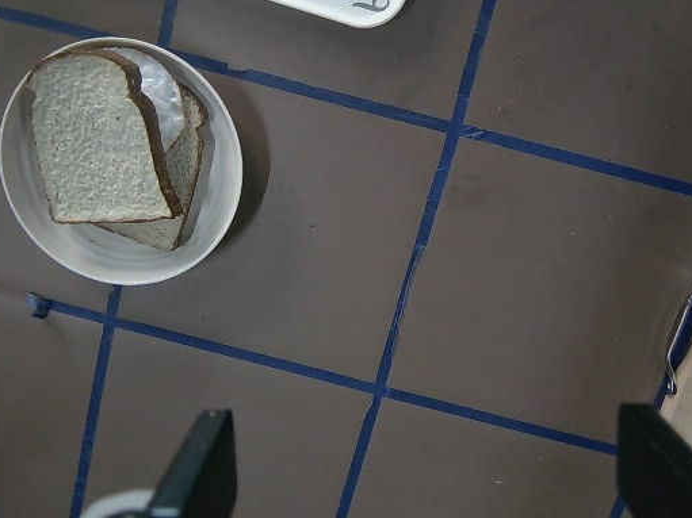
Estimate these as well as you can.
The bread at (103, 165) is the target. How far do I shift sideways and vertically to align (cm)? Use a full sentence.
To line the gripper up with the bread at (103, 165), it should move 22.5 cm to the left and 4.2 cm up.

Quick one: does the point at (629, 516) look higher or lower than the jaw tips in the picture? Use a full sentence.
The point at (629, 516) is lower in the picture.

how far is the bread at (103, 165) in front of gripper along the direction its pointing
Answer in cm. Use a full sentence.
In the pointing direction, the distance still to close between the jaws and the bread at (103, 165) is 33.7 cm.

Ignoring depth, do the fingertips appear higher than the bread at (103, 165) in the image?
No.

